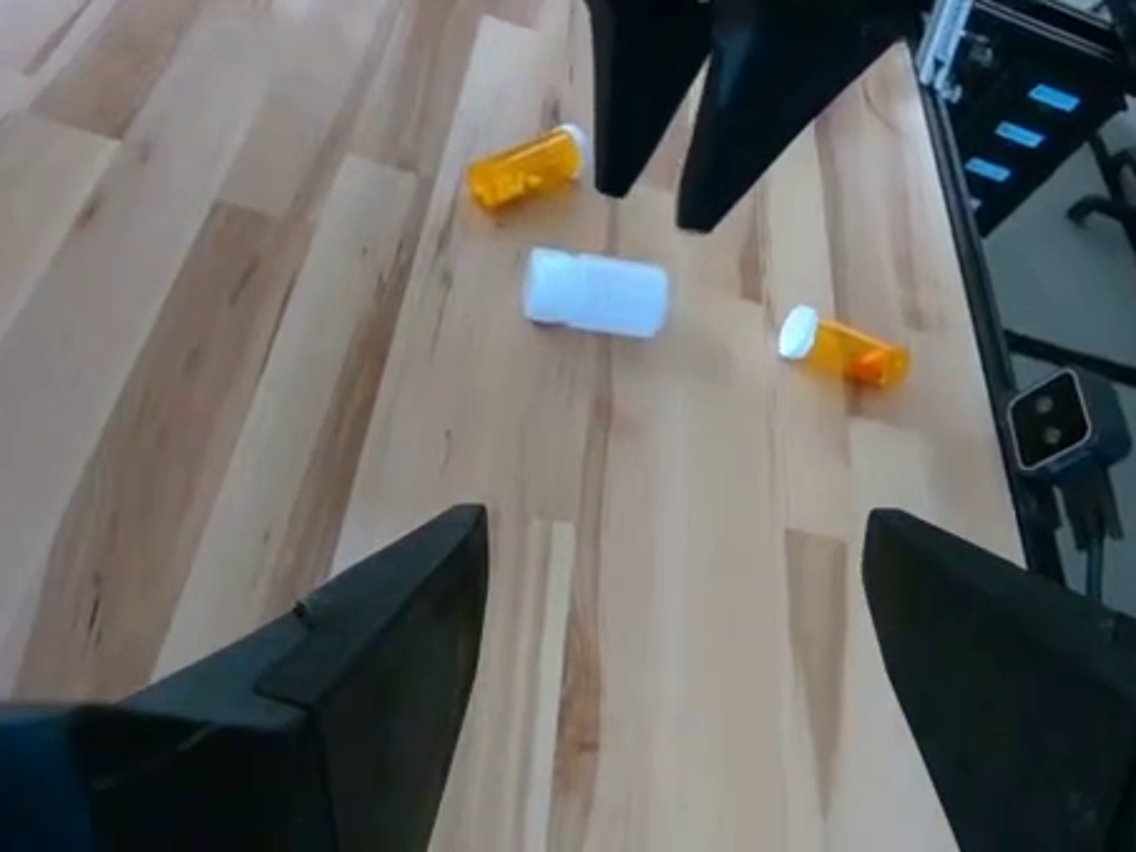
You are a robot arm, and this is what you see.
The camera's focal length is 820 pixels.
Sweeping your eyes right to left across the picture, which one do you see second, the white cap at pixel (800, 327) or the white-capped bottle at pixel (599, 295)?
The white-capped bottle
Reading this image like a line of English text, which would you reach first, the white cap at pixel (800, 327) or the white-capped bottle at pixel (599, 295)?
The white-capped bottle
